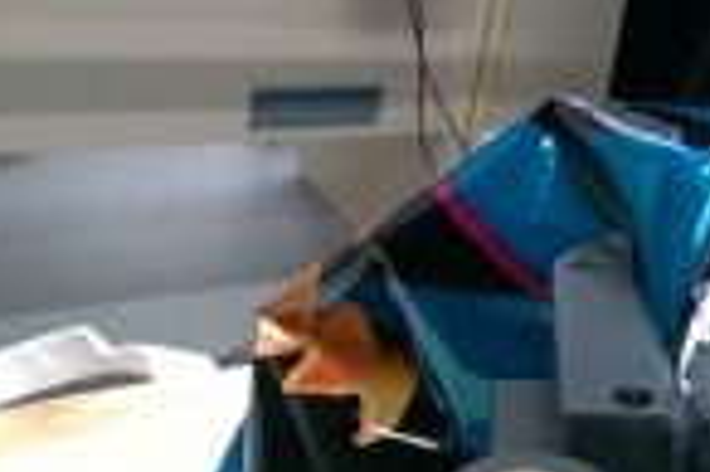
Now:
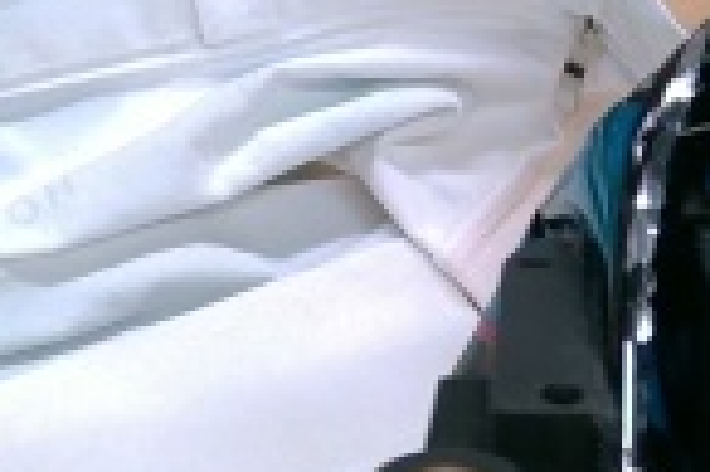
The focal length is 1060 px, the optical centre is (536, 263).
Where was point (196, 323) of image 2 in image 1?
out of view
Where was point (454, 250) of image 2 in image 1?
out of view
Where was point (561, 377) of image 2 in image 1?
on the gripper
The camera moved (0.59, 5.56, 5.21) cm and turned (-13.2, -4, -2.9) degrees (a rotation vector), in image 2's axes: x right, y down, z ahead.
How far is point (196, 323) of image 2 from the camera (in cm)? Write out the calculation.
Match in image 1: out of view, so can't triangulate
Depth by eye ≈ 31.4 cm
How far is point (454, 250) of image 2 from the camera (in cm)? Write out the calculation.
Match in image 1: out of view, so can't triangulate
Depth by eye ≈ 35.4 cm
